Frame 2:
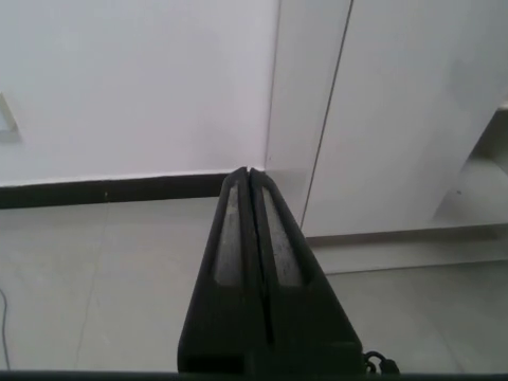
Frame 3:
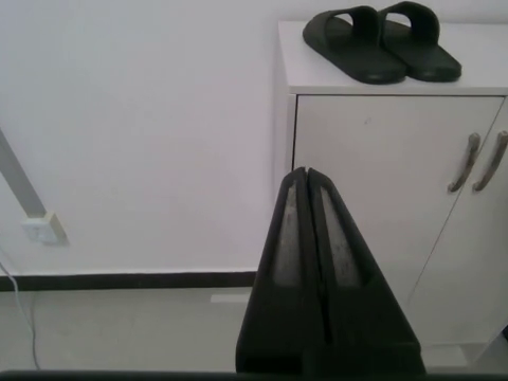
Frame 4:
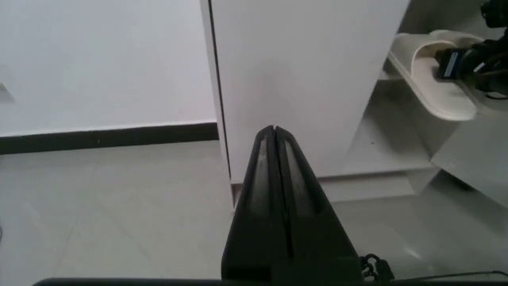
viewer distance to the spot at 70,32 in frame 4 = 60.5 cm
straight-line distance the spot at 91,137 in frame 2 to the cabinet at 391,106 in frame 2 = 63.3 cm
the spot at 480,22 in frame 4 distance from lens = 50.8 cm
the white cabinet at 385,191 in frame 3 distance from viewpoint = 51.6 cm
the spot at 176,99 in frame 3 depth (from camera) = 74.8 cm
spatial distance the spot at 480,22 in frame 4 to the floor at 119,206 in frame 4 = 96.2 cm
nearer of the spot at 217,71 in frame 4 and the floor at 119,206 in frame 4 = The spot at 217,71 in frame 4
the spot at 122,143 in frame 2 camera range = 80.0 cm
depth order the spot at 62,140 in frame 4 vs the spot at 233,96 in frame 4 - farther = The spot at 62,140 in frame 4
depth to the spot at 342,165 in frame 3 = 48.2 cm
